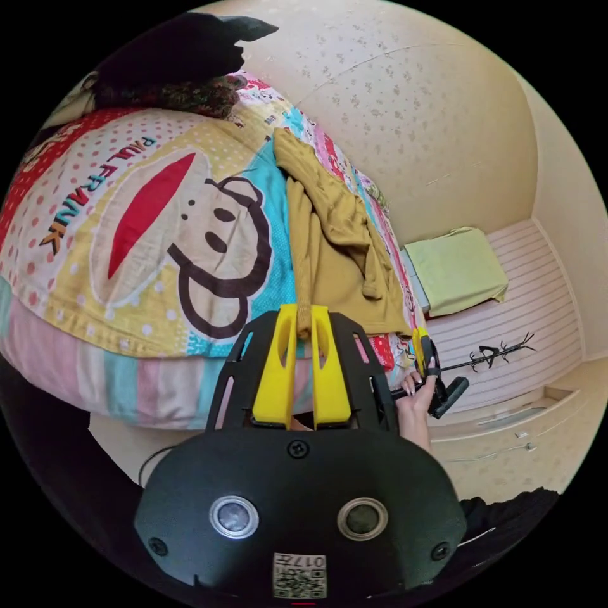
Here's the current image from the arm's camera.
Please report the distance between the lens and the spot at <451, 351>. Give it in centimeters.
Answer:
approximately 215.0 cm
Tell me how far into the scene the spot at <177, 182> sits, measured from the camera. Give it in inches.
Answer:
approximately 5.6 in
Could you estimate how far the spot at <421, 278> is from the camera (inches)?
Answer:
approximately 86.1 in
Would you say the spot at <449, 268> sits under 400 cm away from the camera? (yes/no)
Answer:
yes
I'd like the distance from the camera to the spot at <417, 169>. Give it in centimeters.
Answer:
approximately 131.7 cm
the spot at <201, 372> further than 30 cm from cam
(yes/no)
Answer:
no
